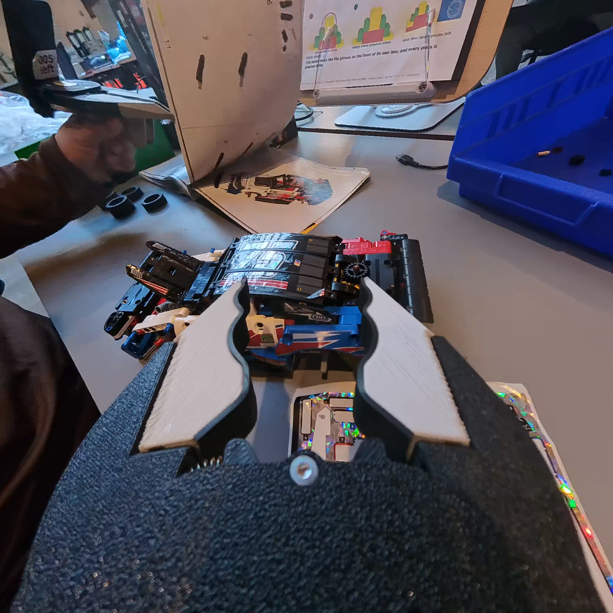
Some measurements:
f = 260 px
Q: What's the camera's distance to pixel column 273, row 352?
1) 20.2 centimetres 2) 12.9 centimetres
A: 1)
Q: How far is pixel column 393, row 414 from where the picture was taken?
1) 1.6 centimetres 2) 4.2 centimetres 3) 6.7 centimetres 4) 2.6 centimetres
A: 3)
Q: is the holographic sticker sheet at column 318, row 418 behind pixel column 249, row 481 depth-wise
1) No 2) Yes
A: 2)
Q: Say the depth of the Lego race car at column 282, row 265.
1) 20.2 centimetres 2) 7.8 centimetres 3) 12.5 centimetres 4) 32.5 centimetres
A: 1)
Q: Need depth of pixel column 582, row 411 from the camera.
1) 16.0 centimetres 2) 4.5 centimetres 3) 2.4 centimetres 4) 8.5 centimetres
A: 1)
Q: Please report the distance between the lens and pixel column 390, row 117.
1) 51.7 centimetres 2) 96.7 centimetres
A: 1)
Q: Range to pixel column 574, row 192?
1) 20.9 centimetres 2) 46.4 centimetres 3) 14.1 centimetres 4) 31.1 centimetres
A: 1)
